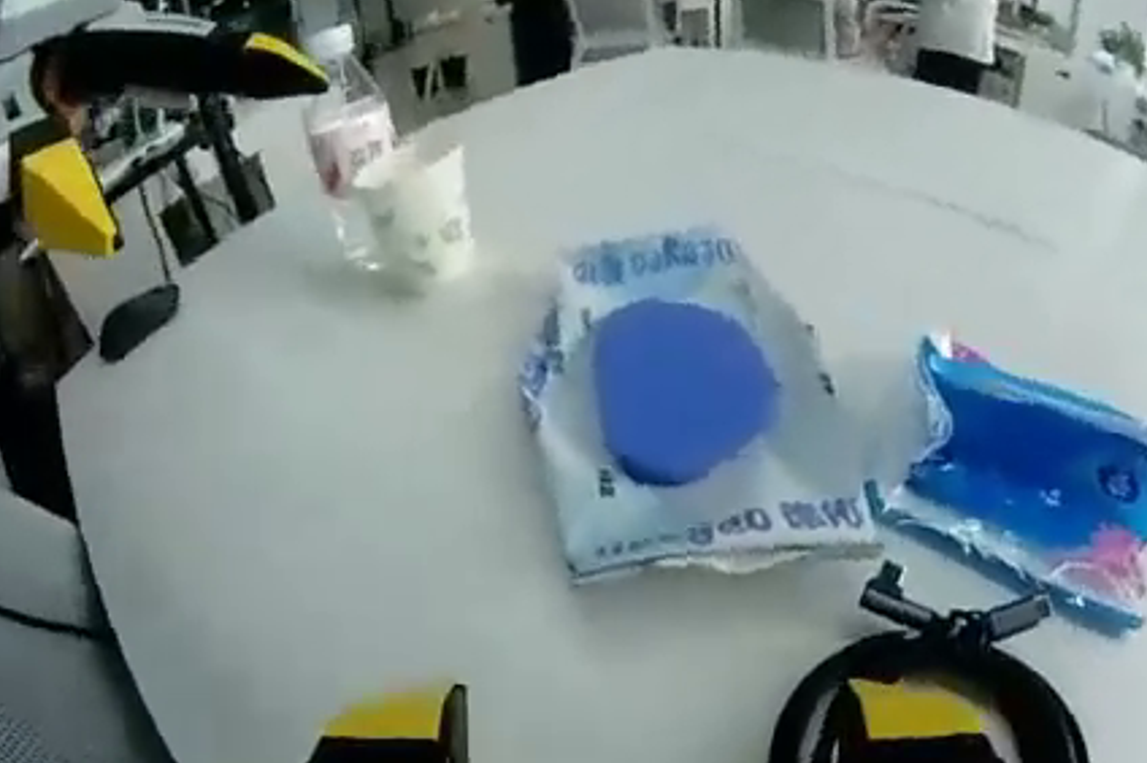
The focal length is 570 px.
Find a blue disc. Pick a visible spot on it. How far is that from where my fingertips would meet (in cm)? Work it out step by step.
Where the fingertips would meet: at (700, 678), depth ≈ 12.8 cm
Blue disc: at (688, 388), depth ≈ 24.1 cm
Ahead = object depth - fingertip depth = 24.1 - 12.8 = 11.3 cm
Right of the fingertips ≈ 0.4 cm
Down from the fingertips ≈ -7.9 cm
Total distance = √(ahead² + right² + down²) = √(11.3² + 0.4² + (-7.9)²) = 13.8 cm
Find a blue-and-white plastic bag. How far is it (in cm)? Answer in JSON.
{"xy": [791, 496], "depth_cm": 19.5}
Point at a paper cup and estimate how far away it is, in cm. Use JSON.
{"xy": [412, 196], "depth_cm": 27.6}
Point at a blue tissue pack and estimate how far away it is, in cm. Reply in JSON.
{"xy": [1037, 480], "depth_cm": 19.0}
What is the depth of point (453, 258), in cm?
31.9
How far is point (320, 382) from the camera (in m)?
0.284
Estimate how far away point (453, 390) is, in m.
0.269
